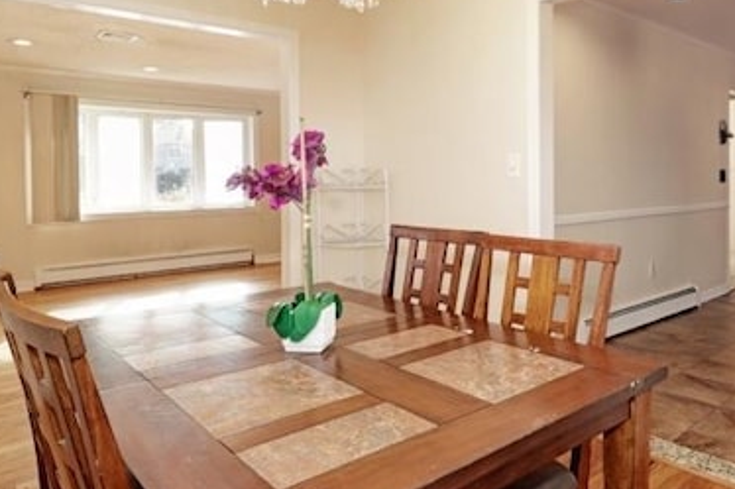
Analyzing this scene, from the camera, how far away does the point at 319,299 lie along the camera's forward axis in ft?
5.27

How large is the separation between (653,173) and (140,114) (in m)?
5.92

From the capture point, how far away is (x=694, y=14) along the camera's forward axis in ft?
13.1

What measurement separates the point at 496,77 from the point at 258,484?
253cm

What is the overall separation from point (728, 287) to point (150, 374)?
5556mm

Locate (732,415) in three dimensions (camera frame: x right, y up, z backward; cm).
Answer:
(177, -83, -271)

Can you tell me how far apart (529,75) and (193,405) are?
2.23 m

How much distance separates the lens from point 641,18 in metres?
4.13

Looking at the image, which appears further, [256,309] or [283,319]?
[256,309]

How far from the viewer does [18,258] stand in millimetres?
6870

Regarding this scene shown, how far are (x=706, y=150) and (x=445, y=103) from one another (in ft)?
9.97

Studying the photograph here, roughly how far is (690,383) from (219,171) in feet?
21.3

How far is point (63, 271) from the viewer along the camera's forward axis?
707 centimetres

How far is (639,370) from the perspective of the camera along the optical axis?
4.33 ft

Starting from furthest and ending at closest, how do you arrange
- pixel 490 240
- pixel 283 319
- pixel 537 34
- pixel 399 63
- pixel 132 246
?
pixel 132 246
pixel 399 63
pixel 537 34
pixel 490 240
pixel 283 319

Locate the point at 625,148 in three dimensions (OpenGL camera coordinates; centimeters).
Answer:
(192, 72, -414)

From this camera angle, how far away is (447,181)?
3.40 meters

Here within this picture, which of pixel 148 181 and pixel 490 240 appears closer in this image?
pixel 490 240

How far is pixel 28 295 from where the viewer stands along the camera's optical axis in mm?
6653

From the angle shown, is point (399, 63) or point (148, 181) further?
point (148, 181)

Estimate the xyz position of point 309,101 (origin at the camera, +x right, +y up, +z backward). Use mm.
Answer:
(-344, 906, -3758)

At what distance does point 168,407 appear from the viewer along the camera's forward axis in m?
1.28

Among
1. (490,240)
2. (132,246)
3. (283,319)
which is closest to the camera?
(283,319)
